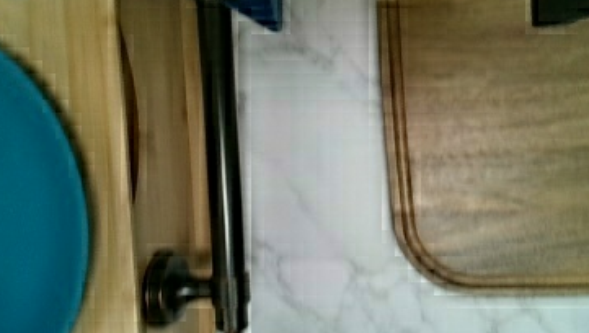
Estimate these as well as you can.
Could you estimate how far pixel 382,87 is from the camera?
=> 14.7 inches.
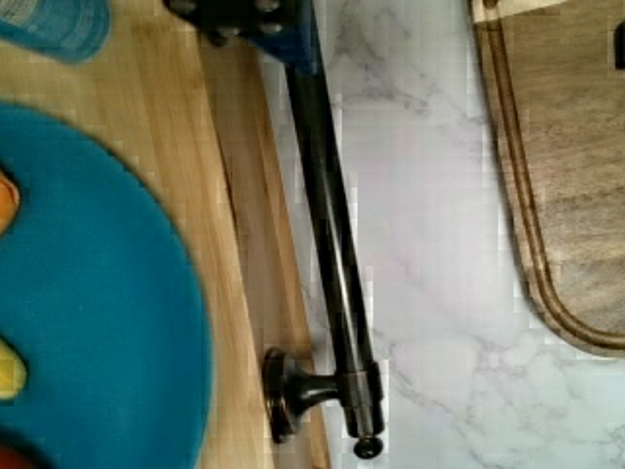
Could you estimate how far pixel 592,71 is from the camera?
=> 14.3 inches.
